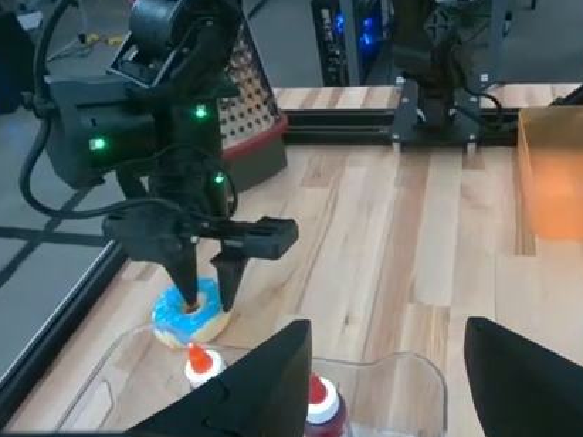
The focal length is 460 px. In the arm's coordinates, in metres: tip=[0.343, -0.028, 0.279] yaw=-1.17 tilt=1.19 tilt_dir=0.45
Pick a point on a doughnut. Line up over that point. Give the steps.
Doughnut: pixel (196, 327)
Spot straight below the gripper: below the picture
Gap right in the picture ≈ -0.202 m
Gap up in the picture ≈ 0.228 m
Picture right, in the arm's axes = (cos(yaw), sin(yaw)) = (cos(-1.17), sin(-1.17)) = (0.390, -0.921)
Picture up, in the arm's axes = (-sin(yaw), cos(yaw)) = (0.921, 0.390)
Move = gap right × picture right + gap up × picture up = -0.202 × (0.390, -0.921) + 0.228 × (0.921, 0.390) = (0.131, 0.275) m
Target = tip + move = (0.343, -0.028) + (0.131, 0.275) = (0.474, 0.247) m
Distance to move = √(0.131² + 0.275²) = 0.305 m
Lined up before moving (within 0.02 m)? 0.305 ≥ 0.02, so no
